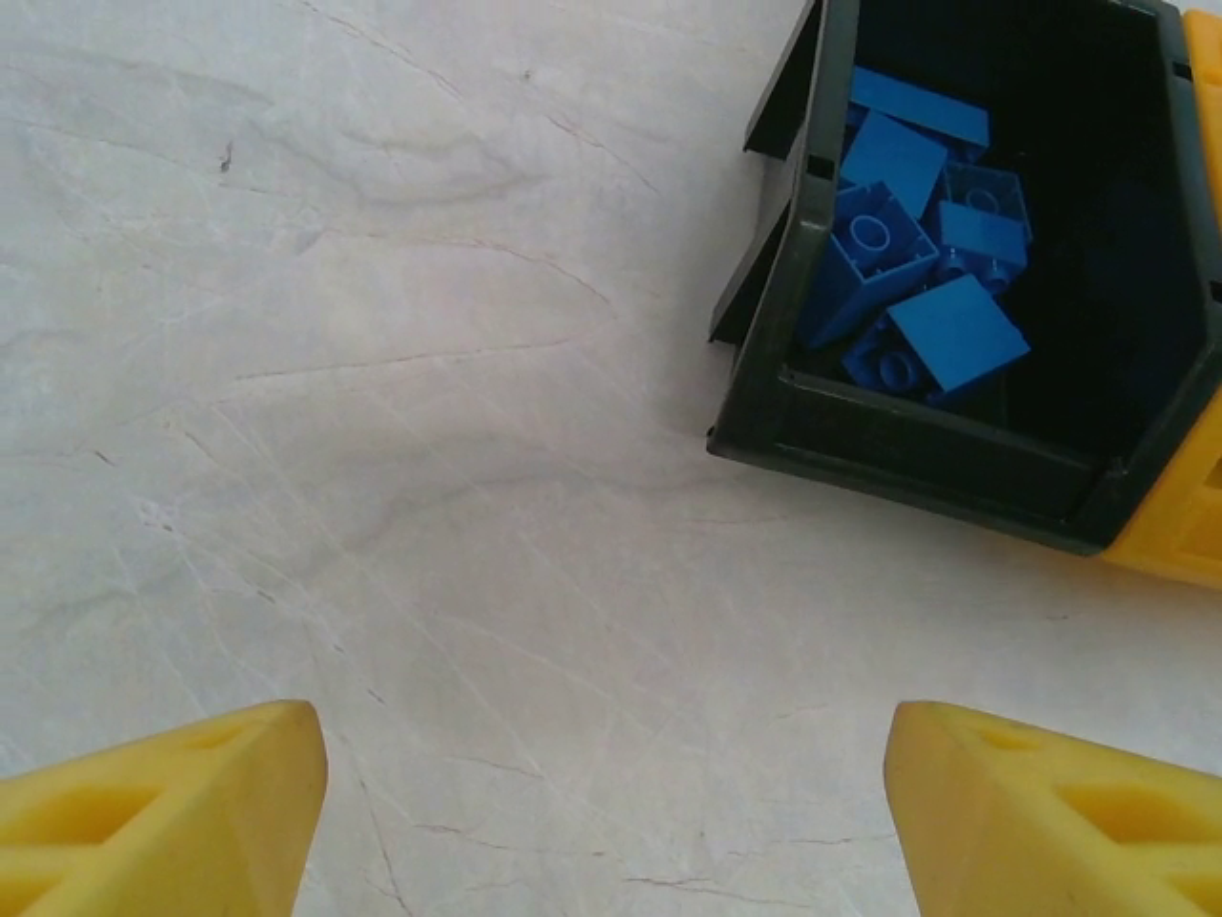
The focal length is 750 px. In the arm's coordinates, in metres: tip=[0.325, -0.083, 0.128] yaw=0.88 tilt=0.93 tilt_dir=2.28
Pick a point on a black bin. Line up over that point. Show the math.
Black bin: pixel (955, 459)
Where the gripper would land: (511, 787)
Offset right in the picture ≈ 0.112 m
Offset up in the picture ≈ 0.080 m
Picture right, in the arm's axes = (cos(yaw), sin(yaw)) = (cos(0.88), sin(0.88)) = (0.637, 0.771)
Picture up, in the arm's axes = (-sin(yaw), cos(yaw)) = (-0.771, 0.637)
Move = offset right × picture right + offset up × picture up = 0.112 × (0.637, 0.771) + 0.080 × (-0.771, 0.637) = (0.010, 0.137) m
Target = tip + move = (0.325, -0.083) + (0.010, 0.137) = (0.335, 0.054) m
Length of the move = √(0.010² + 0.137²) = 0.137 m
Already lined up (within 0.02 m)? 0.137 ≥ 0.02, so no
